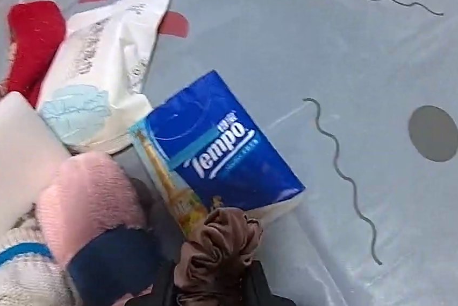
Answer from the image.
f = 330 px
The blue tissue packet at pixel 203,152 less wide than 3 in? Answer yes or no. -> yes
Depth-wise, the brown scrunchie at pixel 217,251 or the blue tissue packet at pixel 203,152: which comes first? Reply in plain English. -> The brown scrunchie, I think.
